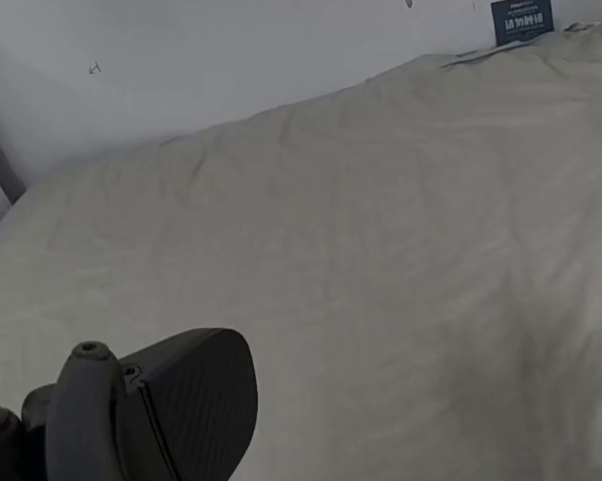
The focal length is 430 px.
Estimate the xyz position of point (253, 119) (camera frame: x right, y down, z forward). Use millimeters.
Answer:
(-138, -318, 1173)

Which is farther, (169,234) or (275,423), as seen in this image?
(169,234)

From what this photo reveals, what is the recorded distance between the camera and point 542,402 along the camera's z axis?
0.371 m

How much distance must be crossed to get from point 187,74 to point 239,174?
0.494 m

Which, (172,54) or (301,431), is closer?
(301,431)

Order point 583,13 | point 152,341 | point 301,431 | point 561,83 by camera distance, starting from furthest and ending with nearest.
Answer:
point 583,13
point 561,83
point 152,341
point 301,431

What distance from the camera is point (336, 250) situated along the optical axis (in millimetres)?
643

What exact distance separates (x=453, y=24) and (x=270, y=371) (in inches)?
38.86

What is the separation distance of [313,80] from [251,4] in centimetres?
27.9

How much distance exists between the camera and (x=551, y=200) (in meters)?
0.522

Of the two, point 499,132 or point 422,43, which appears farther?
point 422,43

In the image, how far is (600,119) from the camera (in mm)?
582

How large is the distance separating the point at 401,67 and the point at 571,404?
3.229ft

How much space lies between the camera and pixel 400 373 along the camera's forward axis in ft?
1.533

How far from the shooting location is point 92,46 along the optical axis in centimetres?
121.4

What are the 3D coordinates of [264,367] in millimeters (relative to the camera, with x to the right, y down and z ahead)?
(-53, 158, 549)

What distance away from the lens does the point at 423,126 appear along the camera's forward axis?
2.614ft

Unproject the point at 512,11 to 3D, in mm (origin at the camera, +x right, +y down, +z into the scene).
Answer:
(552, -623, 960)

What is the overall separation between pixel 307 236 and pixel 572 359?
42.5 centimetres

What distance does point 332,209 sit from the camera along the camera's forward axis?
0.721 metres

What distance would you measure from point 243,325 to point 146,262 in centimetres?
29.6

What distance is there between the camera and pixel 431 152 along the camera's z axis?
2.382 ft

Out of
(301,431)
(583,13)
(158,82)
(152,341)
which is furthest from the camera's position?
(158,82)
